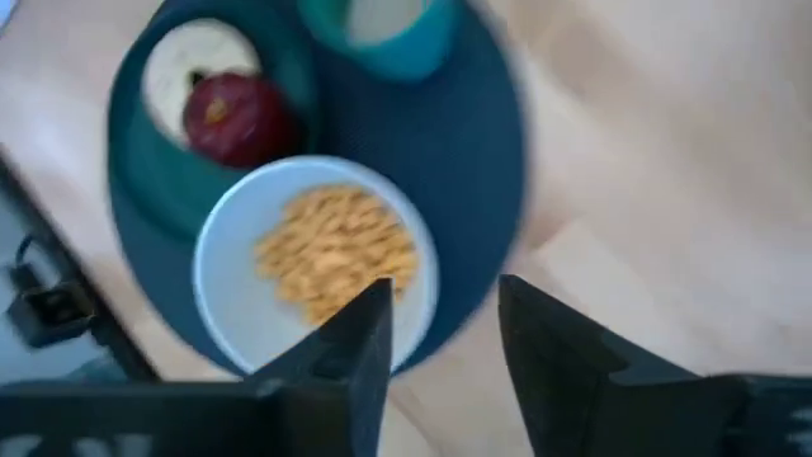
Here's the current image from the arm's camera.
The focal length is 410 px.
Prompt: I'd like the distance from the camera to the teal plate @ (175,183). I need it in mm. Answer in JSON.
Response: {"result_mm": 376}

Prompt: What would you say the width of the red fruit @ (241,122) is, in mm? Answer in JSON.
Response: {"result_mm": 64}

